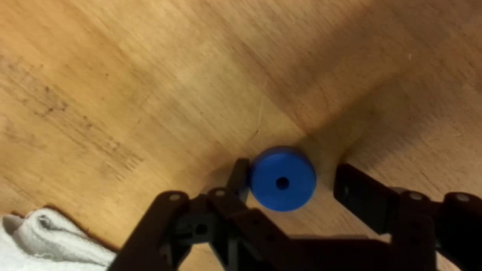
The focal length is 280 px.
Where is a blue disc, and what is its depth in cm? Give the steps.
Position in the image: (283, 175)
Edge pixels: (250, 179), (315, 179)
Size in the image = 315 - 250 = 65 px
True size ≈ 3.6 cm
Depth = focal length · true size / size in the image = 280 · 3.6 / 65 = 15.5 cm
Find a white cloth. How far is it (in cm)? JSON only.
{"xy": [44, 243], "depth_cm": 17.6}
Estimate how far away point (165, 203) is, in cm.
11.1
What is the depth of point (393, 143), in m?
0.153
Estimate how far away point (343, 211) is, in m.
0.167
